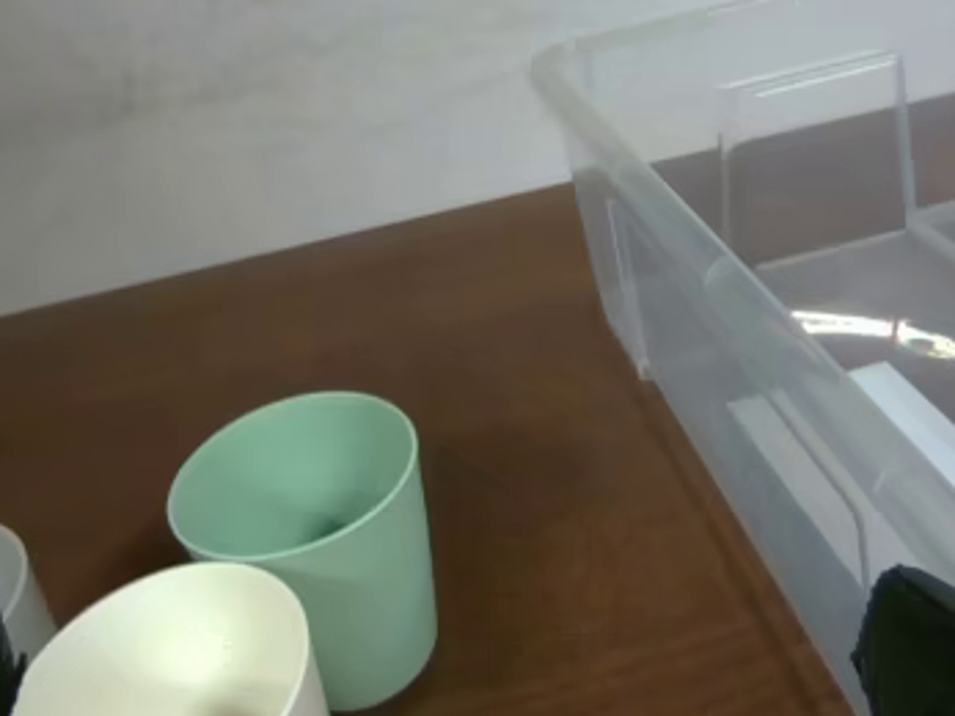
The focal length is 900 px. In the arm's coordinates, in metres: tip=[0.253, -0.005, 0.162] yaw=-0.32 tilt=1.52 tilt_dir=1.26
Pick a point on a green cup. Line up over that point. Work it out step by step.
Green cup: at (298, 494)
Spot straight below the gripper: below the picture
Offset right in the picture ≈ -0.077 m
Offset up in the picture ≈ 0.182 m
Picture right, in the arm's axes = (cos(yaw), sin(yaw)) = (cos(-0.32), sin(-0.32)) = (0.949, -0.315)
Picture up, in the arm's axes = (-sin(yaw), cos(yaw)) = (0.315, 0.949)
Move = offset right * picture right + offset up * picture up = -0.077 * (0.949, -0.315) + 0.182 * (0.315, 0.949) = (-0.016, 0.197) m
New position = tip + move = (0.253, -0.005) + (-0.016, 0.197) = (0.237, 0.192) m
Distance to move = sqrt((-0.016)^2 + 0.197^2) = 0.198 m
Lined up before moving (within 0.02 m)? 0.198 >= 0.02, so no
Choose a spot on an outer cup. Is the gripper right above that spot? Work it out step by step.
Outer cup: at (172, 703)
Spot straight below the gripper: below the picture
Offset right in the picture ≈ -0.104 m
Offset up in the picture ≈ 0.102 m
Picture right, in the arm's axes = (cos(yaw), sin(yaw)) = (cos(-0.32), sin(-0.32)) = (0.949, -0.315)
Picture up, in the arm's axes = (-sin(yaw), cos(yaw)) = (0.315, 0.949)
Move = offset right * picture right + offset up * picture up = -0.104 * (0.949, -0.315) + 0.102 * (0.315, 0.949) = (-0.067, 0.130) m
New position = tip + move = (0.253, -0.005) + (-0.067, 0.130) = (0.186, 0.125) m
Distance to move = sqrt((-0.067)^2 + 0.130^2) = 0.146 m
Lined up (within 0.02 m)? 0.146 >= 0.02, so no
